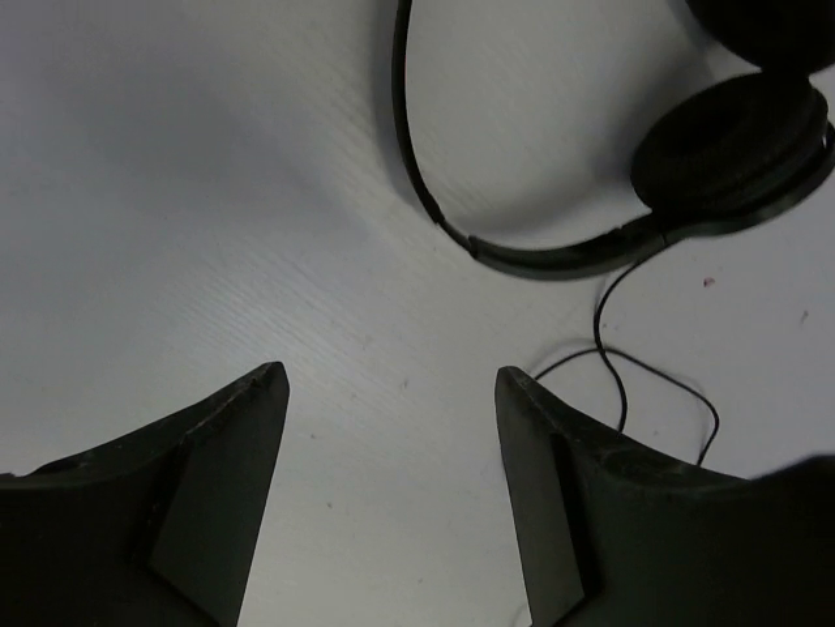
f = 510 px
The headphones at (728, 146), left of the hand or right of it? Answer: right
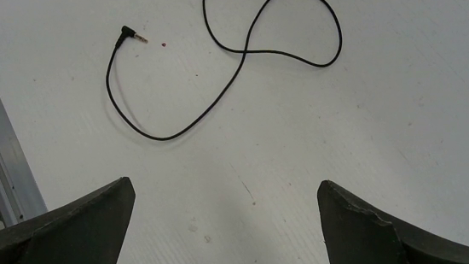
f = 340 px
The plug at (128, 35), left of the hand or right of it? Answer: left
